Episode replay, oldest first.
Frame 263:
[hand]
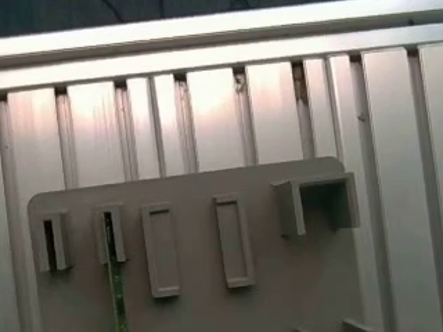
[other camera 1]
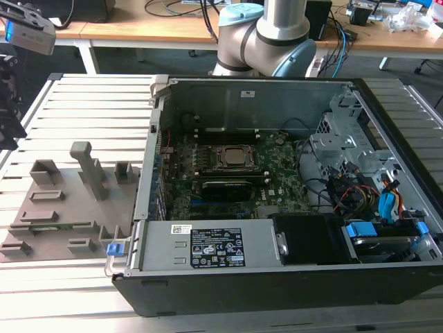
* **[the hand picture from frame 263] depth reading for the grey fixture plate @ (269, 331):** 351 mm
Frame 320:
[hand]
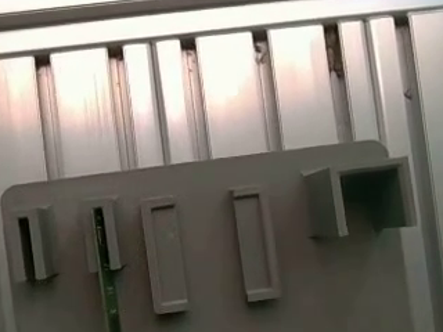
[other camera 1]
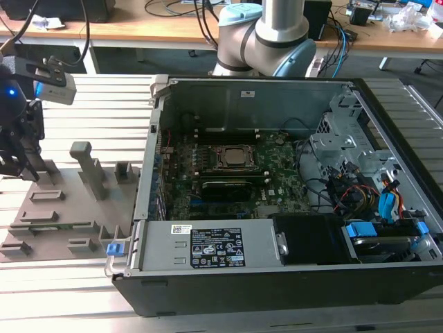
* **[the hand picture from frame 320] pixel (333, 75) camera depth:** 322 mm
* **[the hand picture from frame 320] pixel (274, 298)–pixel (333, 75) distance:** 130 mm
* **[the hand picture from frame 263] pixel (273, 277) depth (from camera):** 355 mm
